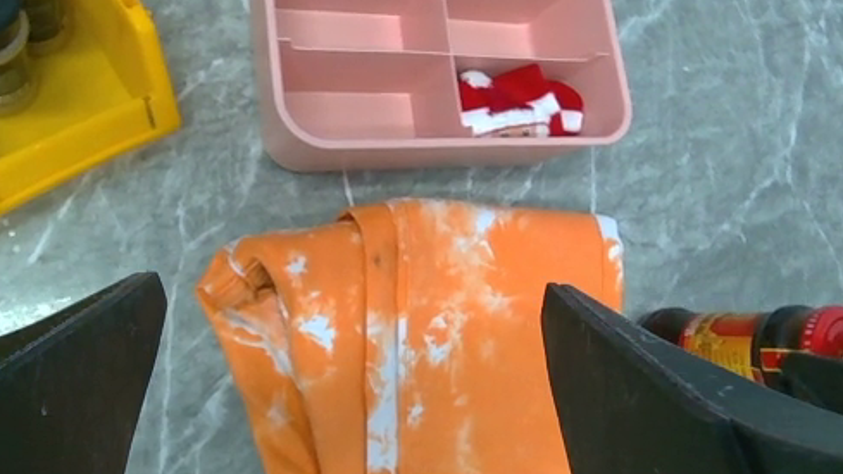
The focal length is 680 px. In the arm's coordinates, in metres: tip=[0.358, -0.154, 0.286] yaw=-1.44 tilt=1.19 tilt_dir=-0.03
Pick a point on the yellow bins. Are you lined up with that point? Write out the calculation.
Yellow bins: pixel (88, 133)
Where the gripper would land if it went straight down: (199, 362)
Error right in the image: about -0.073 m
Error up in the image: about 0.112 m
Image right, in the arm's axes = (cos(yaw), sin(yaw)) = (cos(-1.44), sin(-1.44)) = (0.130, -0.991)
Image up, in the arm's axes = (-sin(yaw), cos(yaw)) = (0.991, 0.130)
Move = error right * image right + error up * image up = -0.073 * (0.130, -0.991) + 0.112 * (0.991, 0.130) = (0.102, 0.087) m
New position = tip + move = (0.358, -0.154) + (0.102, 0.087) = (0.460, -0.067) m
Distance to move = sqrt(0.102^2 + 0.087^2) = 0.134 m
Lined up (within 0.02 m)? 0.134 >= 0.02, so no
